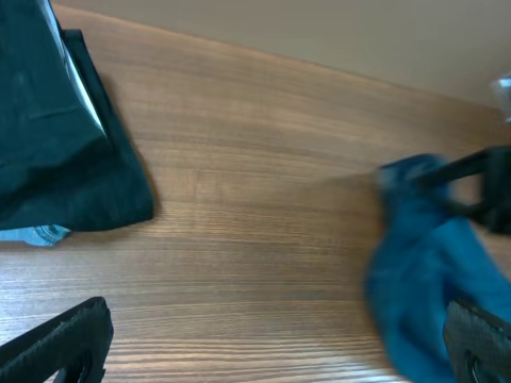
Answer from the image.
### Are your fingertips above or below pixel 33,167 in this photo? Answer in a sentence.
The fingertips appear below pixel 33,167 in the photo.

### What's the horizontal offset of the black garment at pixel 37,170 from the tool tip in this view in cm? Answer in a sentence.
The side-to-side move that centers the gripper on the black garment at pixel 37,170 is 23.5 centimetres left.

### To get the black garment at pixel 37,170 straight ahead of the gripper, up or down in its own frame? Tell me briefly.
Shift down.

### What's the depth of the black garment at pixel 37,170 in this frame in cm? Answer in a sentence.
The camera depth at the black garment at pixel 37,170 is 33.1 centimetres.

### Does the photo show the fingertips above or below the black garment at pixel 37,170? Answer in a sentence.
In the photo, the fingertips are below the black garment at pixel 37,170.

